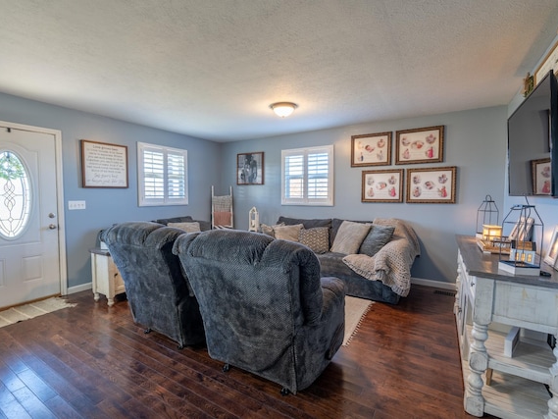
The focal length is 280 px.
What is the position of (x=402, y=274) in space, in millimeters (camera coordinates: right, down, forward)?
(1402, 738, 3303)

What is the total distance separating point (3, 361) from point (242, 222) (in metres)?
4.23

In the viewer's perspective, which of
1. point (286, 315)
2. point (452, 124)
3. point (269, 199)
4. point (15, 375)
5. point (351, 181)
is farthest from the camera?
point (269, 199)

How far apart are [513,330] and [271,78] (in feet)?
8.99

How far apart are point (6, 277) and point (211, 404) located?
3.09 metres

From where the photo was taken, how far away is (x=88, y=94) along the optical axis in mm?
3100

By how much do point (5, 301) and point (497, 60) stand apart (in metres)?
5.55

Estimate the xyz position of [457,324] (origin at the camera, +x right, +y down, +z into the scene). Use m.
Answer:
(1.80, 1.16, 2.95)

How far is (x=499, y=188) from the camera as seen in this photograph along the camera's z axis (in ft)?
12.5

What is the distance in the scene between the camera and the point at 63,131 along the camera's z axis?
3581 millimetres

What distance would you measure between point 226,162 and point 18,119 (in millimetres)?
3507

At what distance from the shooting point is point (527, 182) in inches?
88.2

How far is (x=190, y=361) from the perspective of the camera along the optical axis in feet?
7.35

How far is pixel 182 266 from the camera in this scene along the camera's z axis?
6.90 ft

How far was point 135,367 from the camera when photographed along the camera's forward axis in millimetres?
2150

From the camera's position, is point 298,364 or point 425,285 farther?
point 425,285

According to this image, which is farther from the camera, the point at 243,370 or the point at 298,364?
the point at 243,370

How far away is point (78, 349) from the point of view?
2.36 metres

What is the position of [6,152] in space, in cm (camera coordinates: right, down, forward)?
(-314, -66, 311)

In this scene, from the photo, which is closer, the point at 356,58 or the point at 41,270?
the point at 356,58

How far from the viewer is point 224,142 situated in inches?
240

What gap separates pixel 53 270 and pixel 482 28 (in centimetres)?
500

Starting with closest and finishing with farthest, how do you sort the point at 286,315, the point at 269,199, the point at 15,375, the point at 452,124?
the point at 286,315
the point at 15,375
the point at 452,124
the point at 269,199
